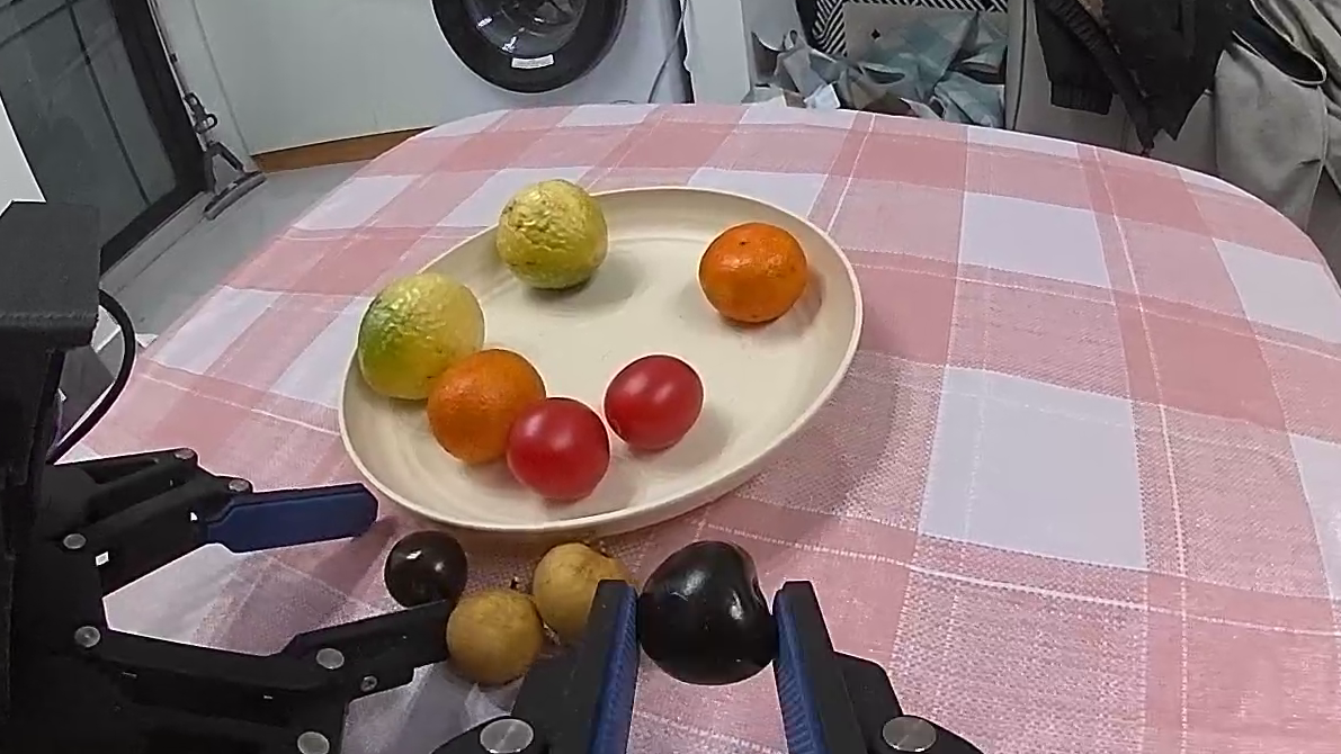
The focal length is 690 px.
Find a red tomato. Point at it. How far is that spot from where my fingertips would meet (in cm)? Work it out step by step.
Where the fingertips would meet: at (709, 629), depth ≈ 12.9 cm
Red tomato: at (654, 397), depth ≈ 20.9 cm
Forward = object depth - fingertip depth = 20.9 - 12.9 = 8.0 cm
Right of the fingertips ≈ -1.6 cm
Down from the fingertips ≈ -4.9 cm
Total distance = √(forward² + right² + down²) = √(8.0² + (-1.6)² + (-4.9)²) = 9.5 cm
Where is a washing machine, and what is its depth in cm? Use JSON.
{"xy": [529, 37], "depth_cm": 127.8}
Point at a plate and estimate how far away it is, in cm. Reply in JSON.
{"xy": [767, 377], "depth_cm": 24.3}
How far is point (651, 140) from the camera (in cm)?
42.4
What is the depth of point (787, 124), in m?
0.41
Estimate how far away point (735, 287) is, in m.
0.25
